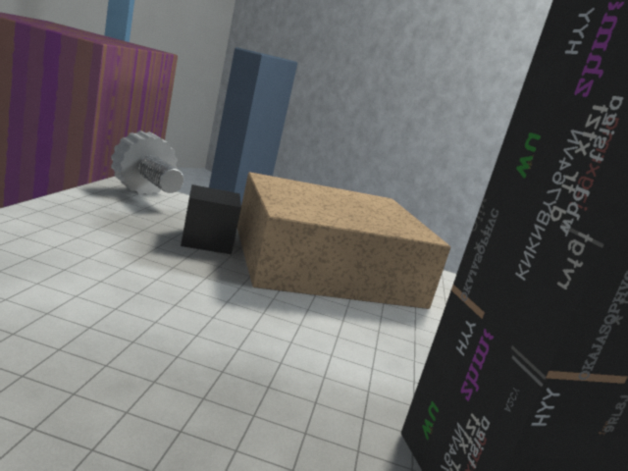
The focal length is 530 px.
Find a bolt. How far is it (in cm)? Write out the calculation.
Location: (146, 164)
Edge pixels: (111, 165), (176, 160)
Span in the image = sqrt((176 - 111)^2 + (165 - 160)^2) = 65 px
Real span ≈ 5.0 cm
Depth = focal length * real span / span in the image = 530 * 5.0 / 65 = 40.8 cm
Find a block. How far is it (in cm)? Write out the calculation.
Location: (211, 220)
Edge pixels: (206, 249), (217, 190)
Span in the image = sqrt((217 - 206)^2 + (249 - 190)^2) = 60 px
Real span ≈ 4.2 cm
Depth = focal length * real span / span in the image = 530 * 4.2 / 60 = 37.1 cm
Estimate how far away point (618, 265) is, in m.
0.14
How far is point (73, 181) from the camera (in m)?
1.76
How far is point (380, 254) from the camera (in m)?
0.32
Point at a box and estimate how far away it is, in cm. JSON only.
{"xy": [338, 243], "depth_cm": 31.4}
